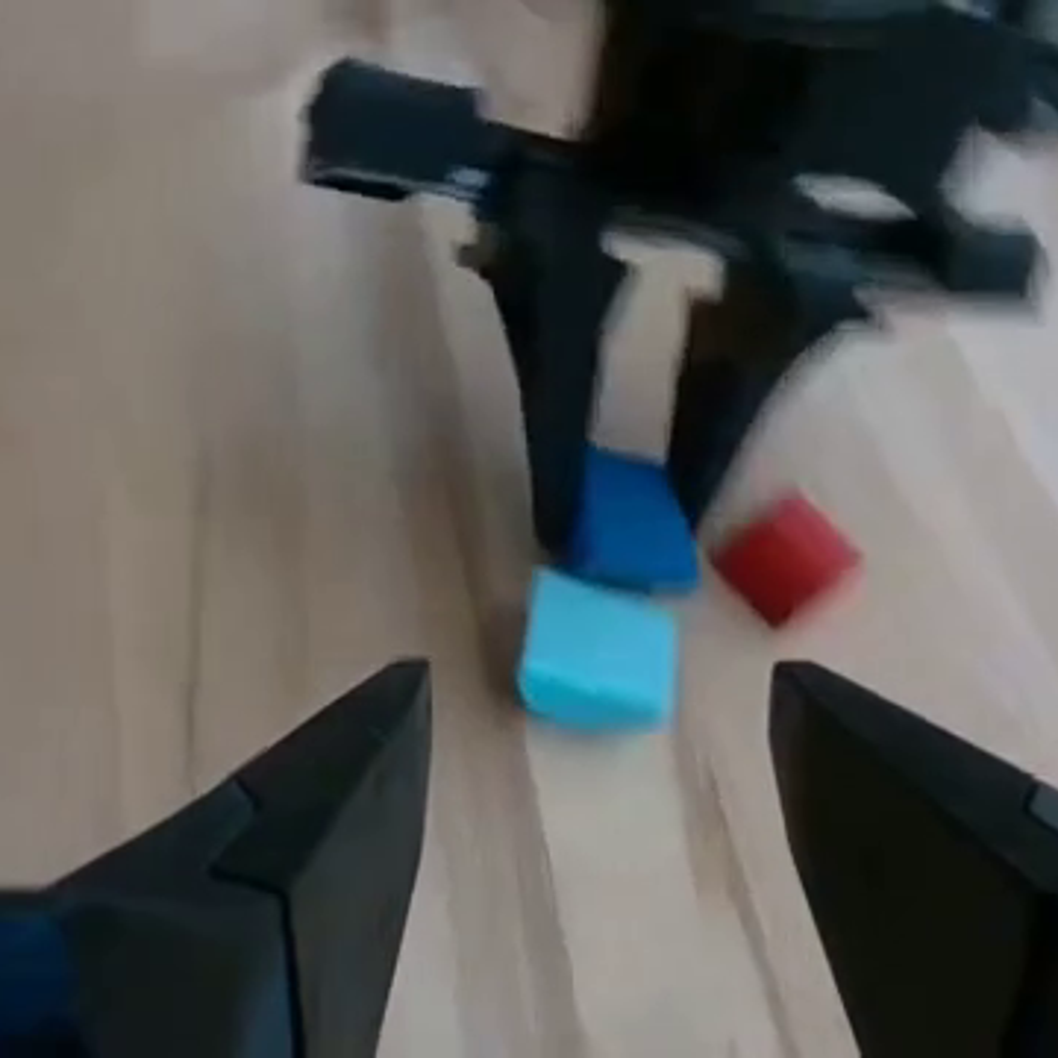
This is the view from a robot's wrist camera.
Q1. Sweeping a vertical line from the image's left edge toward its right, would it reach the blue block located at (598, 674) before the red block located at (786, 556)?
1: no 2: yes
A1. 2

Q2. To keep a tool well away from the red block located at (786, 556), on which side of the blue block located at (598, 674) should it wait, right or left in the image?
1: left 2: right
A2. 1

